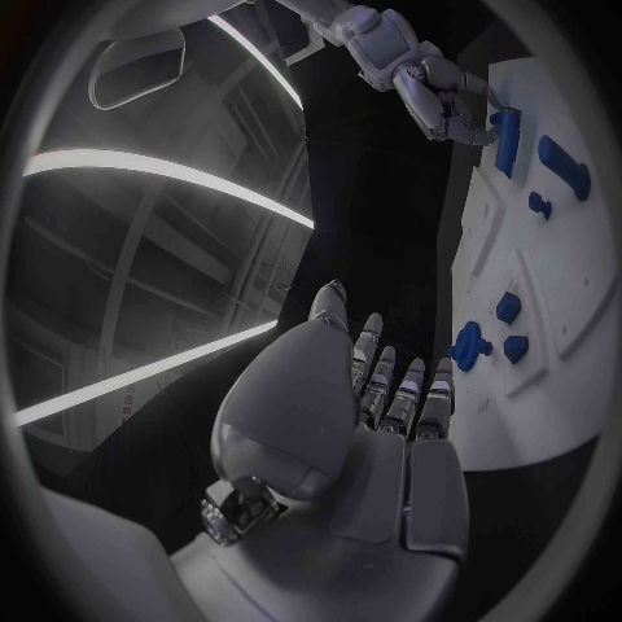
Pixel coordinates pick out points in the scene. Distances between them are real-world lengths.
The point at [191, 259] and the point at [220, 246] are 0.5 meters apart.
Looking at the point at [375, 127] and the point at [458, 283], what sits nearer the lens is the point at [458, 283].
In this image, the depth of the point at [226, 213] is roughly 2.1 meters.
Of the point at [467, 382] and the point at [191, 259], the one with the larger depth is the point at [191, 259].
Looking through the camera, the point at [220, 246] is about 2.2 meters away.
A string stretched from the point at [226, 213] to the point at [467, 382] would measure 2.6 meters.
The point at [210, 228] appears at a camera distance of 2.0 meters.
